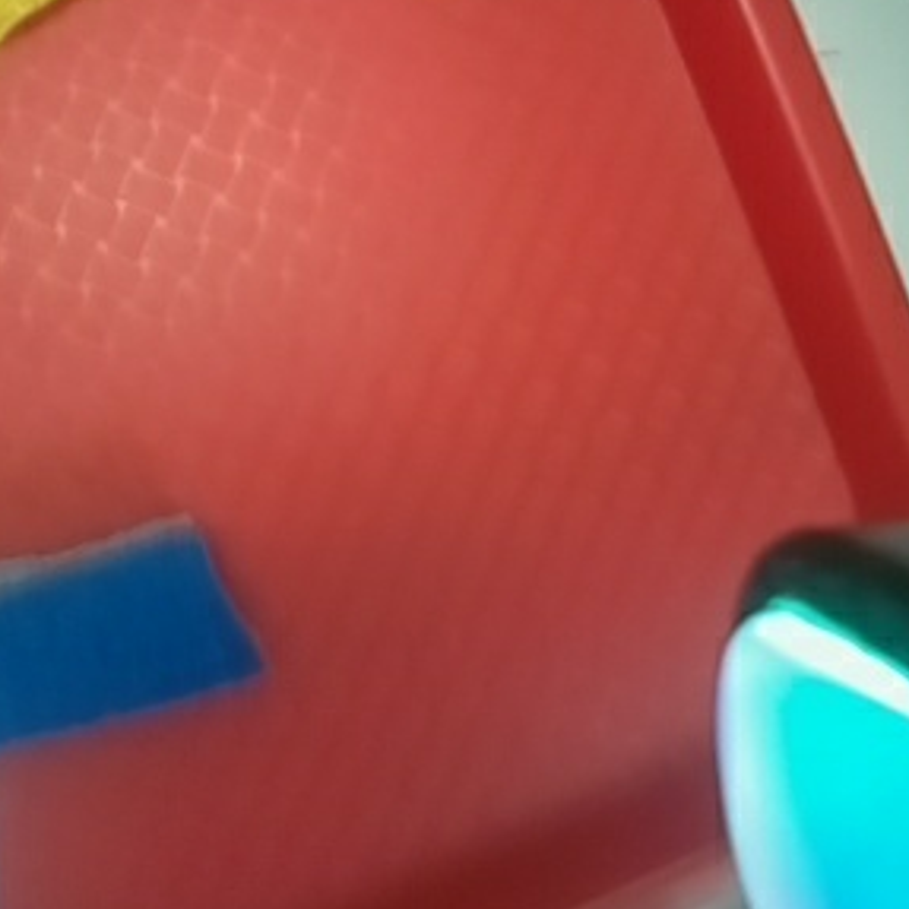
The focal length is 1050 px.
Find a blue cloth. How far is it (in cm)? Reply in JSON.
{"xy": [106, 631], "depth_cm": 17.6}
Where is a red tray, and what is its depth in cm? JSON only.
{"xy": [337, 245], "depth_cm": 19.7}
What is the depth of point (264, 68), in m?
0.20
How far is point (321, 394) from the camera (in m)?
0.20
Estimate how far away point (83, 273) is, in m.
0.19
